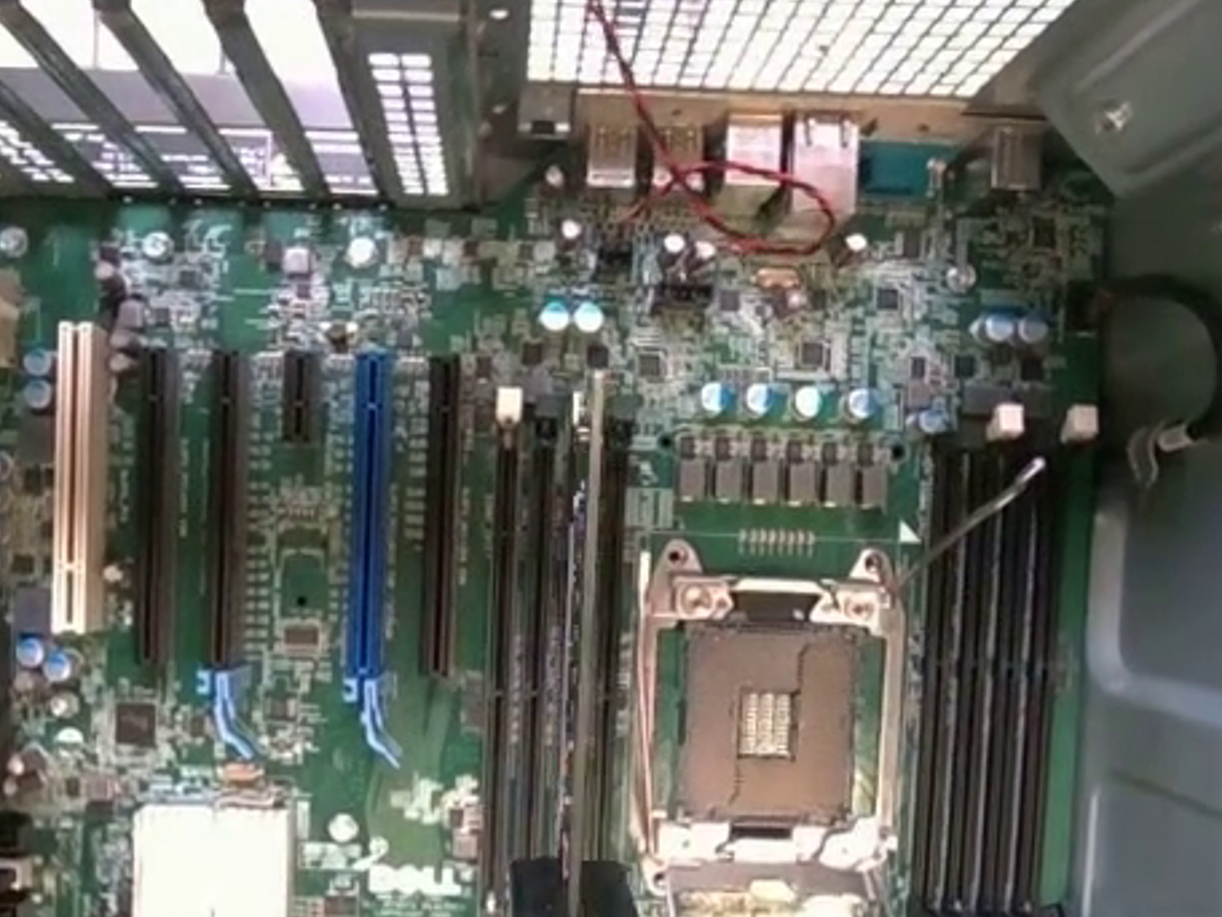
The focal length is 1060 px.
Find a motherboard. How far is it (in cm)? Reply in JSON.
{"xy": [424, 553], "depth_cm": 29.6}
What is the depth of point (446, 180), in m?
0.275
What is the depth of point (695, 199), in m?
0.292
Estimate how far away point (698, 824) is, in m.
0.303
